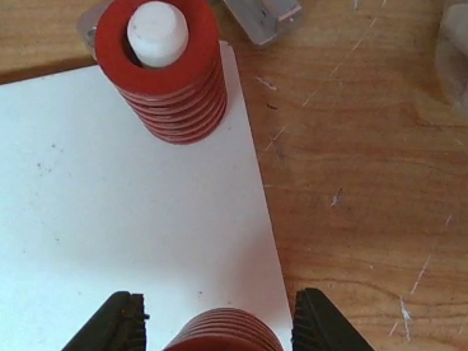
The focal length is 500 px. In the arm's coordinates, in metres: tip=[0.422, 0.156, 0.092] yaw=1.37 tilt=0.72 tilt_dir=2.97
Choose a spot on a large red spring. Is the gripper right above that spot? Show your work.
Large red spring: pixel (178, 101)
Going straight down, the gripper lands at: (220, 314)
Gap right in the picture ≈ -0.011 m
Gap up in the picture ≈ 0.048 m
Picture right, in the arm's axes = (cos(yaw), sin(yaw)) = (cos(1.37), sin(1.37)) = (0.199, 0.980)
Picture up, in the arm's axes = (-sin(yaw), cos(yaw)) = (-0.980, 0.199)
Move = gap right · picture right + gap up · picture up = -0.011 · (0.199, 0.980) + 0.048 · (-0.980, 0.199) = (-0.049, -0.001) m
New position = tip + move = (0.422, 0.156) + (-0.049, -0.001) = (0.373, 0.155) m
Length of the move = √((-0.049)² + (-0.001)²) = 0.049 m
Lined up (within 0.02 m)? 0.049 ≥ 0.02, so no
